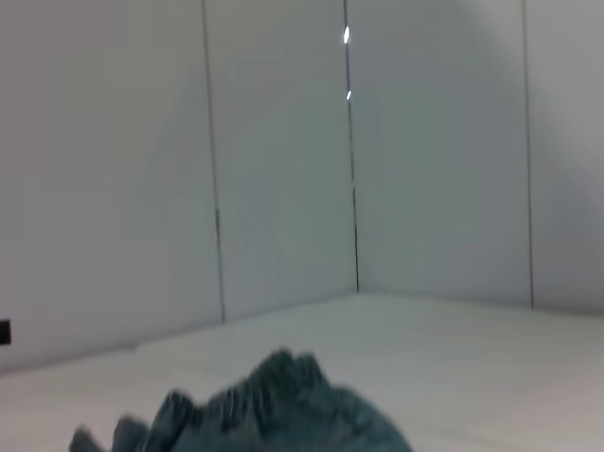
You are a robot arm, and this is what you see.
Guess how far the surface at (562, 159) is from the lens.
The depth is 103.8 cm.
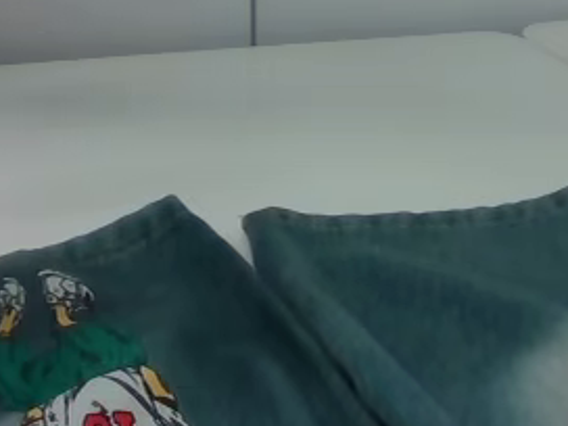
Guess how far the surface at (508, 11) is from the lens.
The depth is 94.7 cm.
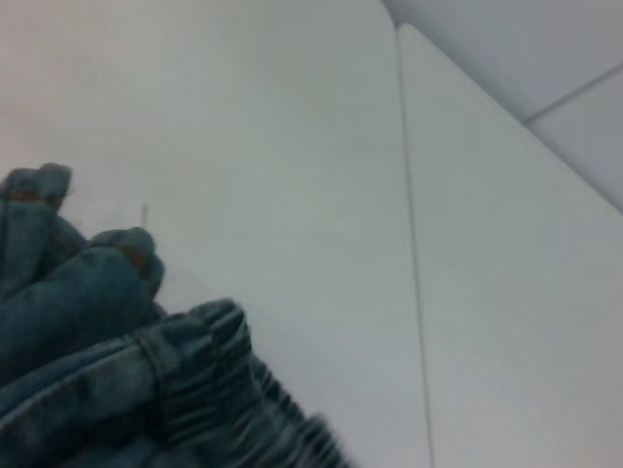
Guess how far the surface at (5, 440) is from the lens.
The depth is 22.9 cm.
